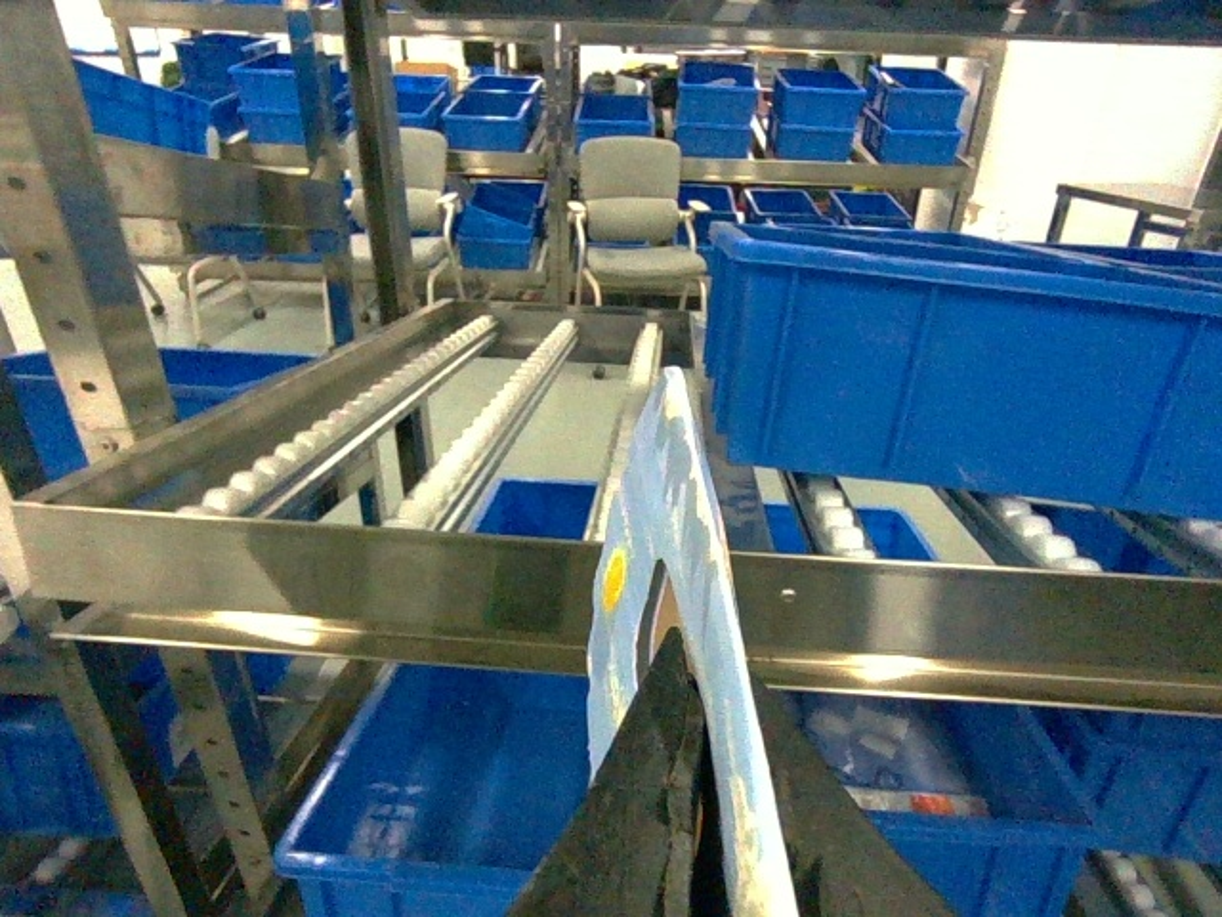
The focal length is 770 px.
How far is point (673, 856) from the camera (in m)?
0.066
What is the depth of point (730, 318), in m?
0.598
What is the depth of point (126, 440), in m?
0.598
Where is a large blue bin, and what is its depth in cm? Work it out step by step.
Position in the image: (951, 363)
Edges: (953, 486), (980, 265)
Size in pixels = √((980 − 953)² + (486 − 265)²) = 223 px
Real size ≈ 17.5 cm
Depth = focal length × real size / size in pixels = 770 × 17.5 / 223 = 60.4 cm
